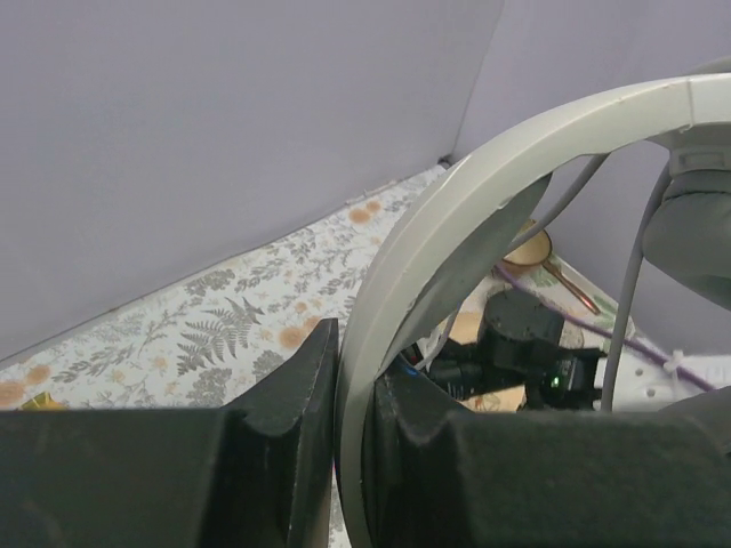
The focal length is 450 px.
The spot at <432, 115> sits 87.7 cm from the camera.
From the lens, the spot at <448, 252> is about 9.5 cm away.
The camera sees the spot at <458, 267> at a depth of 10.7 cm.
The camera sees the spot at <27, 31> at a depth of 40.7 cm.
